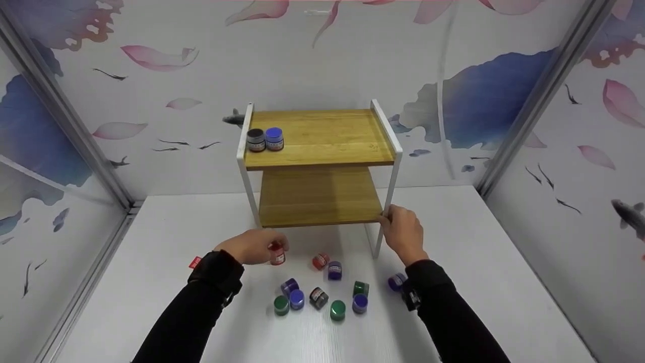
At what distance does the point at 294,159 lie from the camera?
493 millimetres

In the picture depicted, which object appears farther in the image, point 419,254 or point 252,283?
point 252,283

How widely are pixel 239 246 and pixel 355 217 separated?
0.28 meters

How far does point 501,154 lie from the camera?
830 mm

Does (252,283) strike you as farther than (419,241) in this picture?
Yes

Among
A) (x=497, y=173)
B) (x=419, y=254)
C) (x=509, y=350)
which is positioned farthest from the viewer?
(x=497, y=173)

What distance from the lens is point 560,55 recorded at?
2.079 feet

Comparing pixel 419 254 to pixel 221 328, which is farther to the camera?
pixel 221 328

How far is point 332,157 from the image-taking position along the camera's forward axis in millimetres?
498

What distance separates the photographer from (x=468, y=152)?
84.5 centimetres

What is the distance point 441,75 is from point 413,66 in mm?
80

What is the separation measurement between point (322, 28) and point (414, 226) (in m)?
0.46

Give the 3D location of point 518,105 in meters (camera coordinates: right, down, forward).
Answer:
(0.555, -0.208, 0.738)

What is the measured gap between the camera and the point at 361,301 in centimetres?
60.8

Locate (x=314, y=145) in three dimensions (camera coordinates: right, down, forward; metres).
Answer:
(-0.007, -0.071, 0.526)

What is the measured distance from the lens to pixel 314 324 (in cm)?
59.9

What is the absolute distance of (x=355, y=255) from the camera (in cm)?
73.1

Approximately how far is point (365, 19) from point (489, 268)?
0.67 m

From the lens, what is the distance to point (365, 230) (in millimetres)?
792

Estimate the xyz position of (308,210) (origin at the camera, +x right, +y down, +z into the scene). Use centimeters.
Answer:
(-2.3, 6.9, 63.1)

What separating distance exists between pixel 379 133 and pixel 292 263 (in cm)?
39.9

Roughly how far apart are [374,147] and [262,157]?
0.21m

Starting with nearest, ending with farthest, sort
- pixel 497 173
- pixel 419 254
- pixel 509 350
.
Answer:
1. pixel 419 254
2. pixel 509 350
3. pixel 497 173
